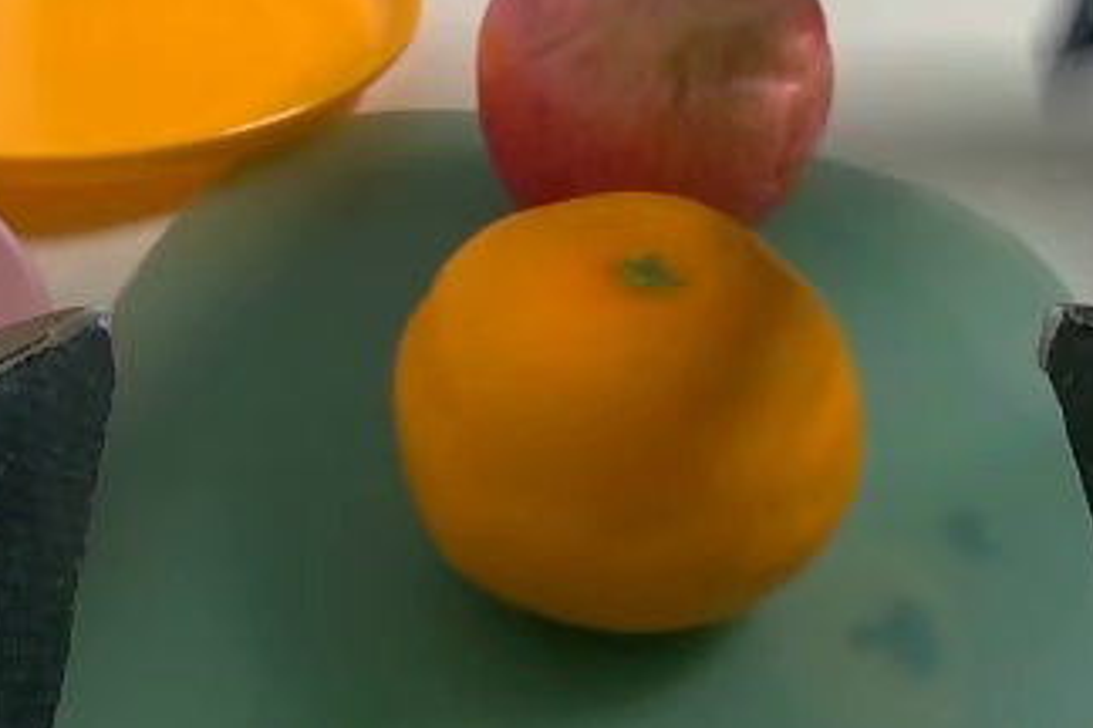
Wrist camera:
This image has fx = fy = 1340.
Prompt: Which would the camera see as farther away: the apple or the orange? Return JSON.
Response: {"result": "apple"}

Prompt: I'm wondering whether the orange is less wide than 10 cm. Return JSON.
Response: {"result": true}

